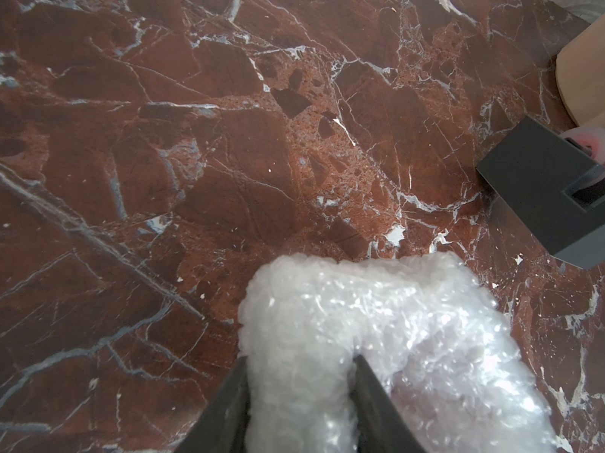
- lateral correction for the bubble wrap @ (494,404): right
